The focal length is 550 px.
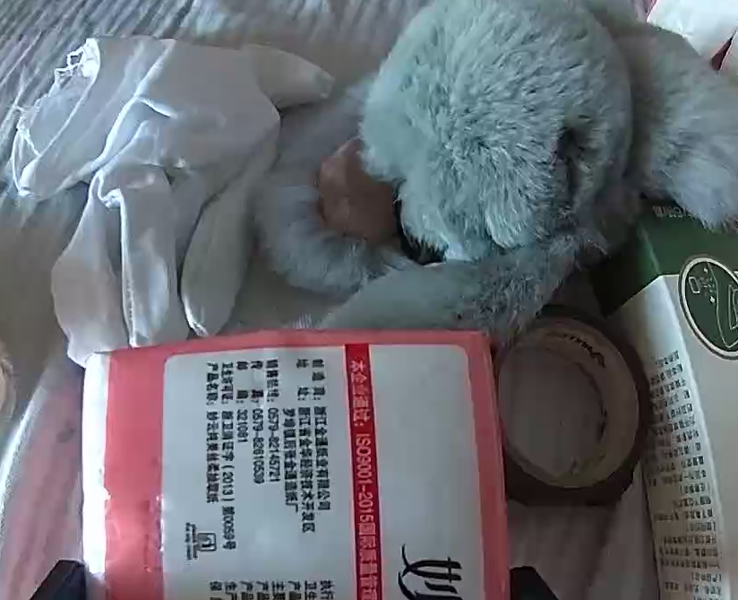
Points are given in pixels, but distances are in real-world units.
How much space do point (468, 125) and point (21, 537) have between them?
164 millimetres

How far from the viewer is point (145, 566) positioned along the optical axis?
0.284 ft

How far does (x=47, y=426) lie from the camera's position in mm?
139

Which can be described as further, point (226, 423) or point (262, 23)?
point (262, 23)

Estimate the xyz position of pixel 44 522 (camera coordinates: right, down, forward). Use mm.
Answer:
(-93, 61, 129)

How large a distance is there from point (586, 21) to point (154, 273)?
5.17 inches

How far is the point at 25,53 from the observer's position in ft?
0.68

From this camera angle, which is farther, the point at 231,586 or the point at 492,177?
the point at 492,177

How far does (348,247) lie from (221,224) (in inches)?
1.41

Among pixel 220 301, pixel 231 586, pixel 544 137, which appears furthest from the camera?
pixel 220 301

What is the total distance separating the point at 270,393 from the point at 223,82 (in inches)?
4.44

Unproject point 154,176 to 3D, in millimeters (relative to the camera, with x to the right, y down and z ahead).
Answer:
(-58, -37, 145)

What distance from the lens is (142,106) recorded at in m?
0.15

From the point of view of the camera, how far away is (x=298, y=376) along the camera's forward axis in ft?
0.34

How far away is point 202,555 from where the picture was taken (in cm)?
8.8

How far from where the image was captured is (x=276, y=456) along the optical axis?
0.10m

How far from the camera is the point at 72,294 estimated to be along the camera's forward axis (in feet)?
0.47

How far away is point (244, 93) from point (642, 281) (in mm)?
132

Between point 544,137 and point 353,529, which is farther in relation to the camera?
point 544,137

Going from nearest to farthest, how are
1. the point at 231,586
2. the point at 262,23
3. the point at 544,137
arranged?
the point at 231,586 < the point at 544,137 < the point at 262,23

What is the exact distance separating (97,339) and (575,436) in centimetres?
13.8

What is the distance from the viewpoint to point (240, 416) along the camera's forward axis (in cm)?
10.0

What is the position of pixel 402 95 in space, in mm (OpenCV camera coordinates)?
(9, -51, 131)
